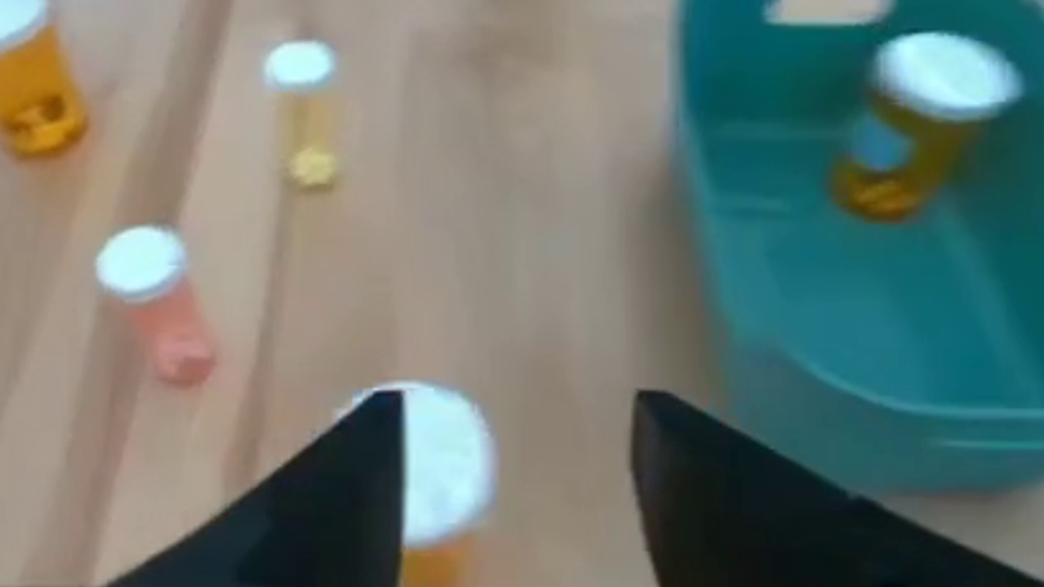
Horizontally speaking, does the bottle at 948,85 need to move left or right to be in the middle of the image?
left
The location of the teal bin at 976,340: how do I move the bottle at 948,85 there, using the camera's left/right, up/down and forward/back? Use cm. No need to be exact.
right by 2, down by 9, forward by 1
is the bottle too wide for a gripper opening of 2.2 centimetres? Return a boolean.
true
